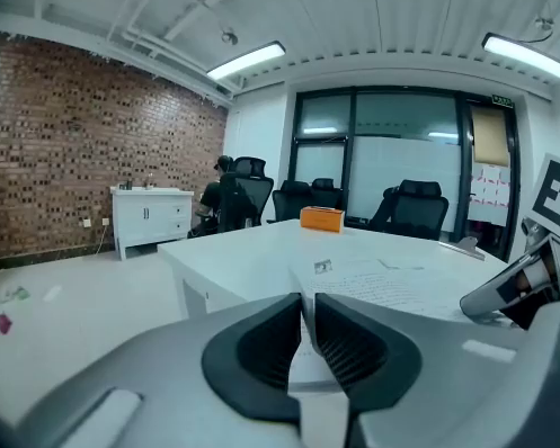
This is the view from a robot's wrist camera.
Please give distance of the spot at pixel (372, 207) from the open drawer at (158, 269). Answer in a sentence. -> This photo doesn't show any open drawer.
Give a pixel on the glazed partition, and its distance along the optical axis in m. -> (393, 154), 1.84 m
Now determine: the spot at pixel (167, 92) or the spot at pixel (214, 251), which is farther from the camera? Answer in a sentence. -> The spot at pixel (167, 92) is more distant.
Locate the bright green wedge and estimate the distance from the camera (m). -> The camera can't see the bright green wedge from here.
